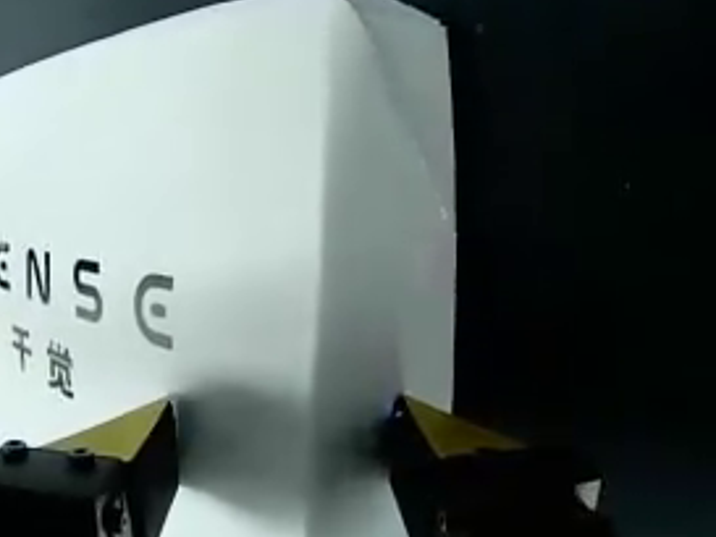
Operator: For this image, determine the depth of the box near (205, 187). (Unit: m)
Robot: 0.102
Operator: How far from the camera would you say point (239, 145) is, in m?
Robot: 0.097
Operator: camera to point (649, 519) distance pls
(Unit: m)
Robot: 0.119
Operator: How far from the camera would you say point (74, 449) is, in m?
Robot: 0.085
Operator: Please identify which of point (494, 137) and point (100, 457) is nearest the camera.
Robot: point (100, 457)
Operator: Looking at this photo, what's the depth of point (11, 116), in m?
Robot: 0.144
